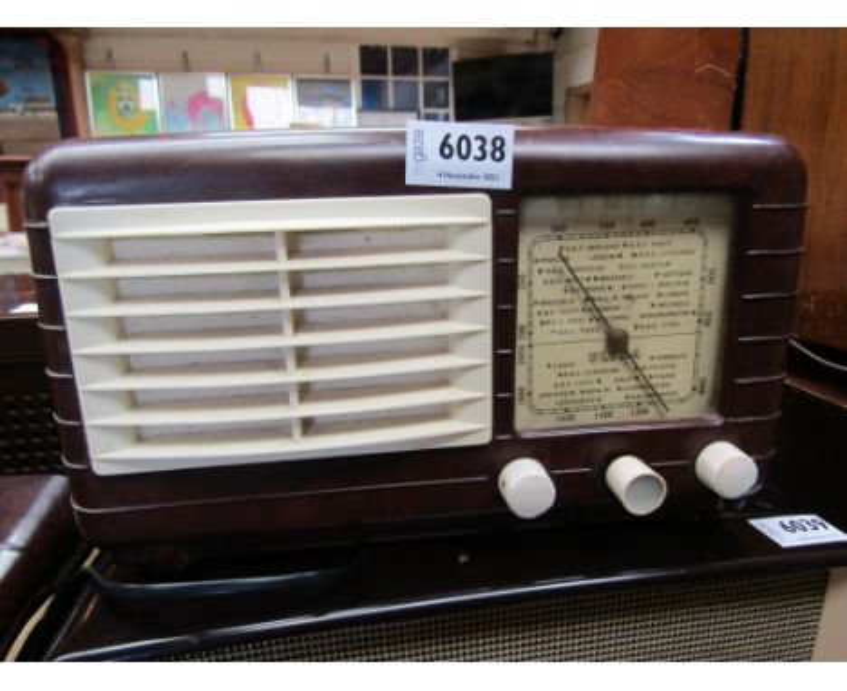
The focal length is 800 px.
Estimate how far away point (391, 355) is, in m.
0.47
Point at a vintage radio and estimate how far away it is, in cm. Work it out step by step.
Pixel: (411, 330)
Edge pixels: (47, 346), (791, 319)
Apparent span = √((791 - 47)² + (346 - 319)²) = 744 px
True span ≈ 42.6 cm
Depth = focal length · true span / apparent span = 800 · 42.6 / 744 = 45.8 cm
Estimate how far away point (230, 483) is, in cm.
46.2
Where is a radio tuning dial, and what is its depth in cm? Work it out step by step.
Pixel: (525, 487)
Edge pixels: (511, 462), (540, 514)
Apparent span = √((540 - 511)² + (514 - 462)²) = 60 px
True span ≈ 3.5 cm
Depth = focal length · true span / apparent span = 800 · 3.5 / 60 = 46.7 cm
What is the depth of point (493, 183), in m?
0.44
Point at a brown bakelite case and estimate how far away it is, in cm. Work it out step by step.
Pixel: (433, 471)
Edge pixels: (53, 373), (791, 297)
Apparent span = √((791 - 53)² + (373 - 297)²) = 742 px
True span ≈ 42.9 cm
Depth = focal length · true span / apparent span = 800 · 42.9 / 742 = 46.3 cm
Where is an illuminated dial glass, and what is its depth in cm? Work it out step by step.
Pixel: (619, 308)
Edge pixels: (567, 425), (672, 194)
Apparent span = √((672 - 567)² + (425 - 194)²) = 254 px
True span ≈ 15.3 cm
Depth = focal length · true span / apparent span = 800 · 15.3 / 254 = 48.2 cm
